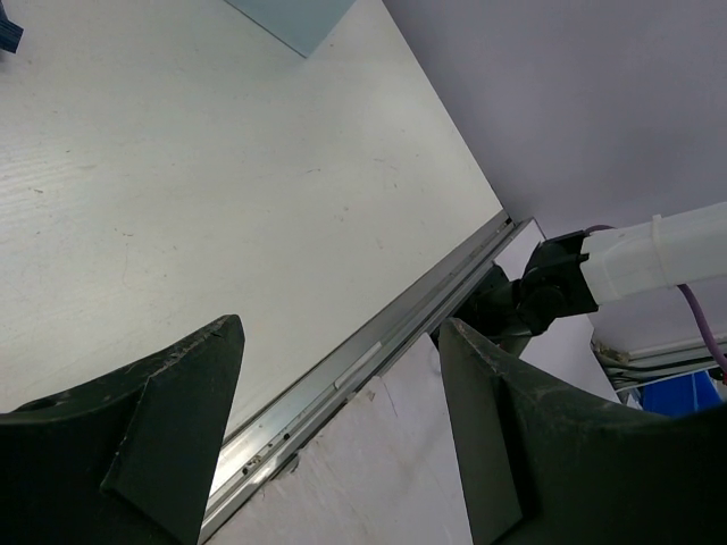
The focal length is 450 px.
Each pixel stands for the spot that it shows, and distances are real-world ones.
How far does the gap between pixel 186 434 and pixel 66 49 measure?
0.347m

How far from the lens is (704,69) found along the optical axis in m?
0.560

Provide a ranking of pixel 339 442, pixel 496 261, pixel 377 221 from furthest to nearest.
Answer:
1. pixel 496 261
2. pixel 377 221
3. pixel 339 442

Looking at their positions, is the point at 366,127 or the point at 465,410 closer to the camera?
the point at 465,410

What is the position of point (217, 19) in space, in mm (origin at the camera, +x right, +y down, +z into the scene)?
(-136, -254, 437)

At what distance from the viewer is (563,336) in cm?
69.3

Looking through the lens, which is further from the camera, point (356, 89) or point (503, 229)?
point (503, 229)

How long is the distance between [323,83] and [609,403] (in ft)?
1.661

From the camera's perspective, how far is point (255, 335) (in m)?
0.345

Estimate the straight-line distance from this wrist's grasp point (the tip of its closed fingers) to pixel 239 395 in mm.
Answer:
200

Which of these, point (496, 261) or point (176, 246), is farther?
point (496, 261)

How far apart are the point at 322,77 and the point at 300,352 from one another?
0.329m

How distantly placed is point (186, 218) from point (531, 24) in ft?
1.916

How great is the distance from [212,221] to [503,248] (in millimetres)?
447

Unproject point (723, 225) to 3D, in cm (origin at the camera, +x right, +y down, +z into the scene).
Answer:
(29.6, -4.1, 35.4)

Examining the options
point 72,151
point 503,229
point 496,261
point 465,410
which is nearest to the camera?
point 465,410

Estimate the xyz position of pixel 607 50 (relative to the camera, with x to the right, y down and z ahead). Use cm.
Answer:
(34.7, -31.1, 60.6)

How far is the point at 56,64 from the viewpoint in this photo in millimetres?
316

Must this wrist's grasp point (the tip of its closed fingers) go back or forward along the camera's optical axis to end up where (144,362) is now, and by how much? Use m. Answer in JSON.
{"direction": "back", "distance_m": 0.049}

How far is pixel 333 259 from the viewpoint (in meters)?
0.429

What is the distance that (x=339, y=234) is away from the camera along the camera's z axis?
445 millimetres

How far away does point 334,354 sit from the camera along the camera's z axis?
1.284 ft

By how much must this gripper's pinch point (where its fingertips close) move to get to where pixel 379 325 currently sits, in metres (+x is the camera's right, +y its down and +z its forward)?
(0.030, 0.031, 0.291)

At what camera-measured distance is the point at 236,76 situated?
0.428 meters

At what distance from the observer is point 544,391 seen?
8.3 cm

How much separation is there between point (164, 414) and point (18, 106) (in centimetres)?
30.3

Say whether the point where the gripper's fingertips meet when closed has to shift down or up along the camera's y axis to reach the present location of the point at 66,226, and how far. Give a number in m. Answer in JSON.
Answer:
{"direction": "up", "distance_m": 0.049}
